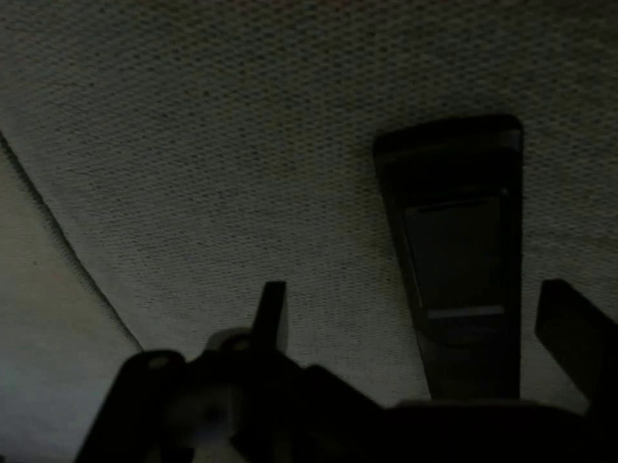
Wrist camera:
**Depth reading at the point at (283, 113)? Use a full sentence.**
The point at (283, 113) has a depth from the camera of 7 inches.

**The point at (597, 64) nearer to the lens than the remote seen at (460, 257)?**
yes

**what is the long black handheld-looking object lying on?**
a pale woven fabric surface

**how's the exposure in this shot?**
very dark, underexposed

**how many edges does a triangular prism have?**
A triangular prism has nine edges.

**Let me know whether the point seen at (201, 161) is farther from the camera than 5.4 inches.**
yes

**need distance the point seen at (201, 161) to the point at (606, 303)
Use a full sentence.**
The Euclidean distance from the point seen at (201, 161) to the point at (606, 303) measures 8 inches.

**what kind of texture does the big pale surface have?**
It has a coarse woven texture with small, repeating dark flecks.

